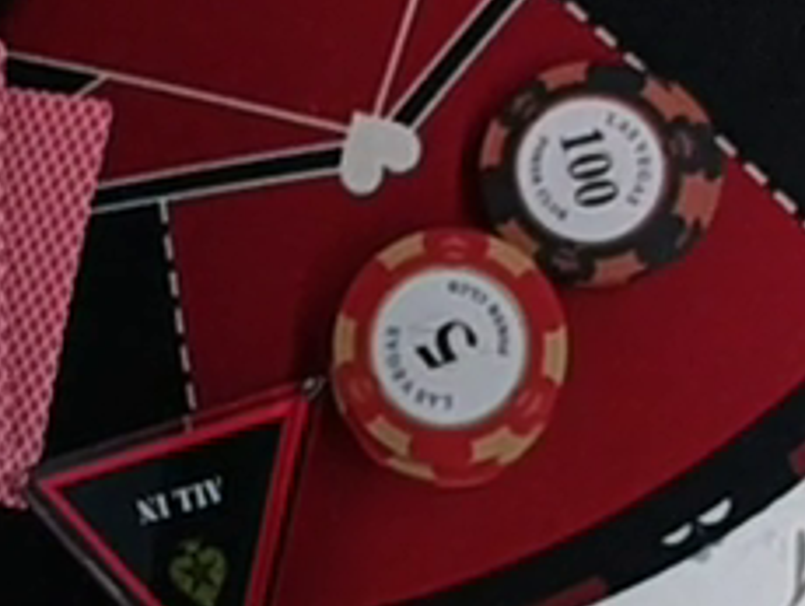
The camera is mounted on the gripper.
**Question:** gripper aperture needed for the chip at [453, 327]?
**Answer:** 1.6 inches, roughly.

**Question:** What depth would a depth sensor at the camera report for the chip at [453, 327]?
**Answer:** I'd estimate 7.8 inches.

